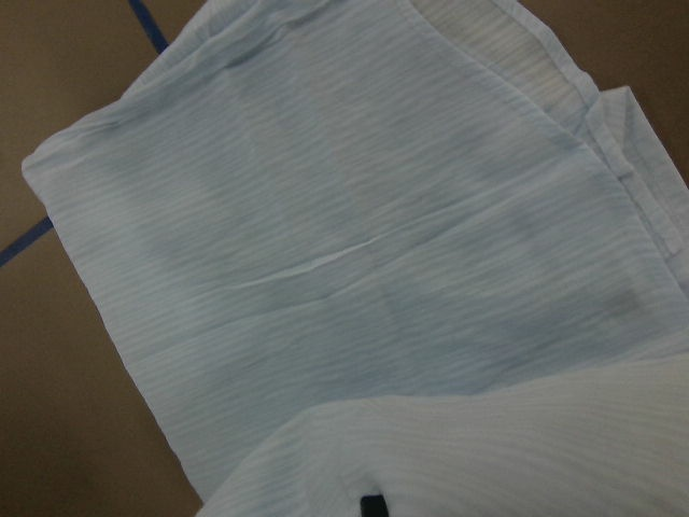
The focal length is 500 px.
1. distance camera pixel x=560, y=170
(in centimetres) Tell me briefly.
Pixel x=560, y=170 is at a depth of 27.6cm.
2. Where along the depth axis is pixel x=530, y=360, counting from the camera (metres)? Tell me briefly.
In camera coordinates, pixel x=530, y=360 has a depth of 0.294m.
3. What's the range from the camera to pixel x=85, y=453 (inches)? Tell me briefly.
From the viewpoint of this photo, pixel x=85, y=453 is 15.6in away.
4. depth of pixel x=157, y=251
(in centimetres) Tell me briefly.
The camera sees pixel x=157, y=251 at a depth of 35.2cm.
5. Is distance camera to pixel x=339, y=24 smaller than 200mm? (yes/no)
no
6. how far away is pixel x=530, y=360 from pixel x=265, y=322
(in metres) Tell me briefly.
The estimated distance from pixel x=530, y=360 to pixel x=265, y=322 is 0.170m.
